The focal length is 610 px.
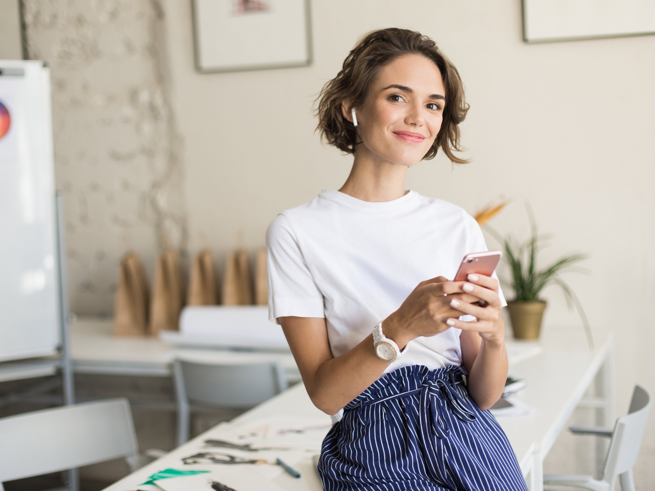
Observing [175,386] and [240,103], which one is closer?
[175,386]

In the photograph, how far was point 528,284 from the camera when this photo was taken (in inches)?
86.3

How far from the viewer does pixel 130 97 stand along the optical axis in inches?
112

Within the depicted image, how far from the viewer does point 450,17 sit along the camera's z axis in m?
2.29

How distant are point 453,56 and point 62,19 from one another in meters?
1.88

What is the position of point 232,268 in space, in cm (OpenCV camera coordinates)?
(-40, 10, 259)

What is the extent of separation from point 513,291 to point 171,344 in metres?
1.36

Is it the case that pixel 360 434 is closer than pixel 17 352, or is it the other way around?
pixel 360 434

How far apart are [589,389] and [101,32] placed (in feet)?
8.59

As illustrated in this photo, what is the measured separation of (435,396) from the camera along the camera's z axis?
3.24 ft

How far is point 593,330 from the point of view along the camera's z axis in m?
2.25

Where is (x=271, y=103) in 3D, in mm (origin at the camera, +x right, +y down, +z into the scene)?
(-235, -602, 2596)

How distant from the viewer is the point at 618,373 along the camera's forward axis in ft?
7.36

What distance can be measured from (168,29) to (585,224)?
1911 millimetres

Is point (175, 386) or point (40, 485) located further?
point (40, 485)

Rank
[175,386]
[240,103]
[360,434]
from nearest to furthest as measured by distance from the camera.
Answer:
[360,434] → [175,386] → [240,103]

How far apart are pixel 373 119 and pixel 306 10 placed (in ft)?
5.34

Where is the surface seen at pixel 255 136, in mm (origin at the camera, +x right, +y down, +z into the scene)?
(-309, -469, 2636)

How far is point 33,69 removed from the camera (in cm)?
226

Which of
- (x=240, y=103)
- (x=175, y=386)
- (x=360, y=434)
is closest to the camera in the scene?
(x=360, y=434)

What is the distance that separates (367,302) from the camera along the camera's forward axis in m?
1.00

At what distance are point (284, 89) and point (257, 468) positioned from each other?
68.0 inches

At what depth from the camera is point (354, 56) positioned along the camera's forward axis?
1.07m
